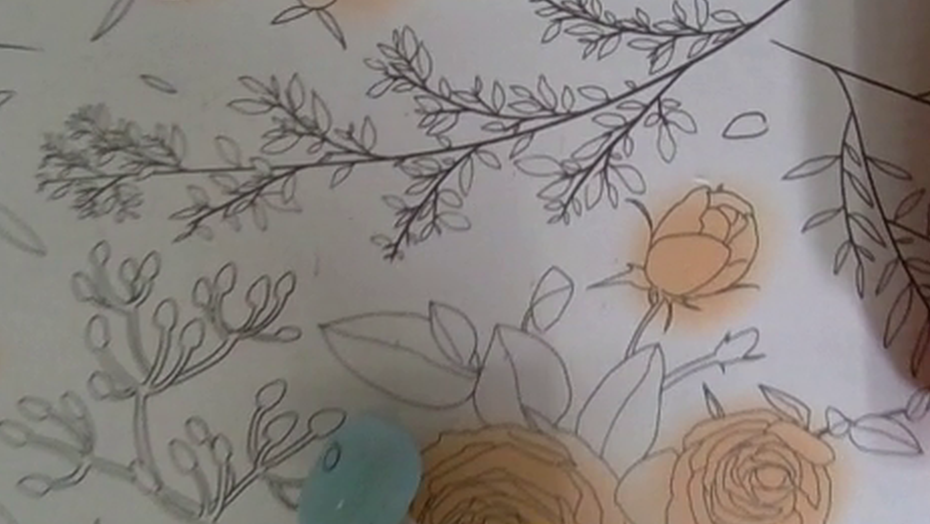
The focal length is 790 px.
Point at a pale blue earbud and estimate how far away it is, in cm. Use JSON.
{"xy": [359, 490], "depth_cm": 11.4}
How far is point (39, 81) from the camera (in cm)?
12.2
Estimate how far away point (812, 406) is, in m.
0.124
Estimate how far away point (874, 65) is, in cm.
12.0
